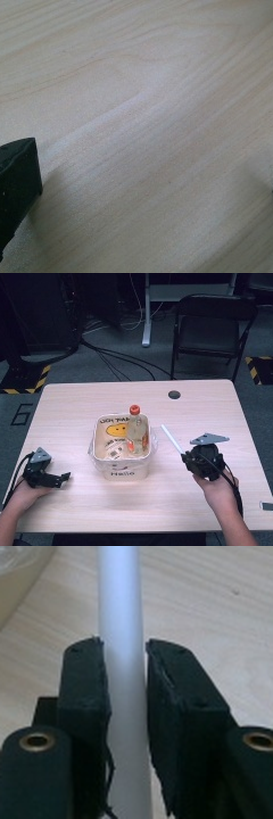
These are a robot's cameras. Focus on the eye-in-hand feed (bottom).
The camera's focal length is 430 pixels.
Tell me the distance between the white straw at (120, 558) and point (187, 686). Reply in plain English.

Somewhere around 5.2 cm.

Taking point (75, 721) as the closer one, how much farther is point (225, 603)? Reply in plain English.

Around 18.6 cm deeper.

From where this photo was taken, how far away is the white straw at (120, 558)? Reply in plain English.

Close to 11.9 cm.

Depth of point (222, 602) from the viewer? Reply in plain English.

The camera is 26.3 cm from point (222, 602).

For this image, determine the depth of point (222, 741). Reply in plain English.

Roughly 7.7 cm.

How far away does point (189, 692) sit from the point where this was shot? Reply in plain English.

It's roughly 8.2 cm from the lens.

Let me know whether point (187, 686) is farther from the camera than 20 cm. (Y/N)

N

Range to point (163, 629)? Reply in plain English.

It's roughly 25.2 cm from the lens.

